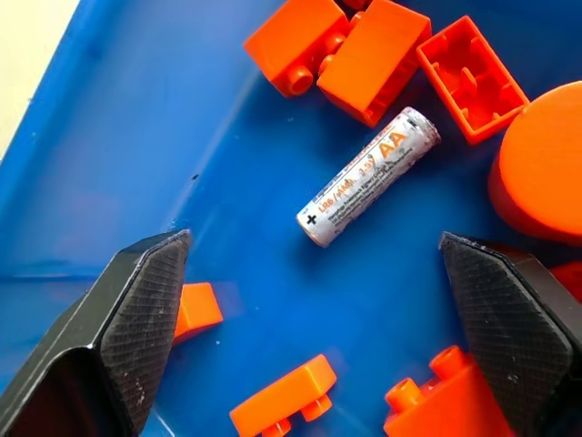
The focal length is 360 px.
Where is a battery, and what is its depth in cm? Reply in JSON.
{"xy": [411, 136], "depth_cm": 9.7}
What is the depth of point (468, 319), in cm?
8.2
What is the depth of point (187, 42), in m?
0.107
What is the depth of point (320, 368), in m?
0.103
